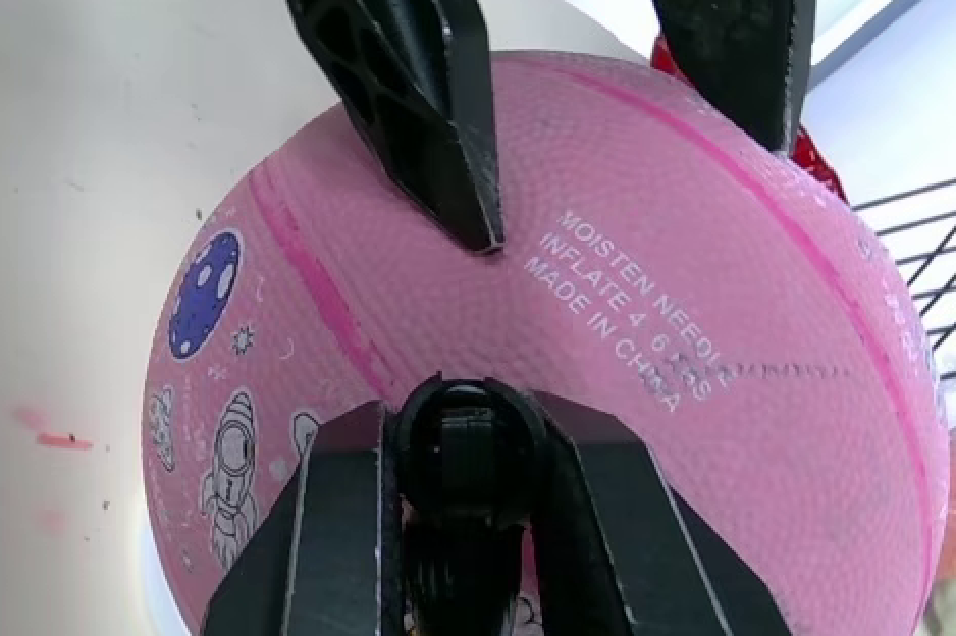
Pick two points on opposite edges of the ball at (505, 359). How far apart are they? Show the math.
Actual span ≈ 13.0 cm
Opposite edges: (164, 312), (941, 420)
Span in pixels = √((941 − 164)² + (420 − 312)²) = 784 px
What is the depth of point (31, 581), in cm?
20.0
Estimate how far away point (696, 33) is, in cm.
14.8
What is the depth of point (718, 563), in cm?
6.6
